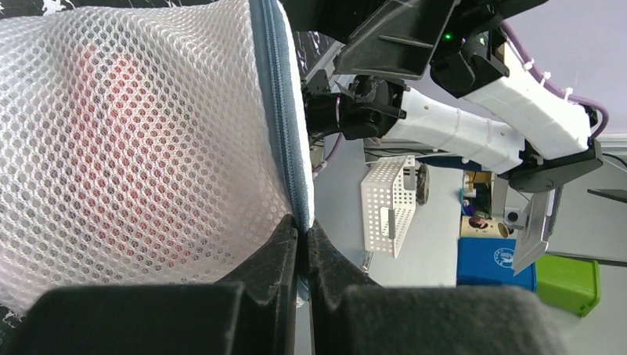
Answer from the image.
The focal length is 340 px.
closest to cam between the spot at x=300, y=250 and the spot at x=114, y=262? It looks like the spot at x=300, y=250 is nearer.
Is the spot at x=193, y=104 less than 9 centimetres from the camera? No.
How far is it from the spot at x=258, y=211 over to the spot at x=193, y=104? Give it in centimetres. Around 5.8 centimetres.
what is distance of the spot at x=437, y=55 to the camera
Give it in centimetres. 33.7 centimetres from the camera.
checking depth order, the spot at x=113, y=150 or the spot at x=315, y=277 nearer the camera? The closer one is the spot at x=315, y=277.
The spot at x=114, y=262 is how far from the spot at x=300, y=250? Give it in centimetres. 10.4 centimetres or so.
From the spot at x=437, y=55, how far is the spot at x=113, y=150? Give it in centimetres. About 30.4 centimetres apart.
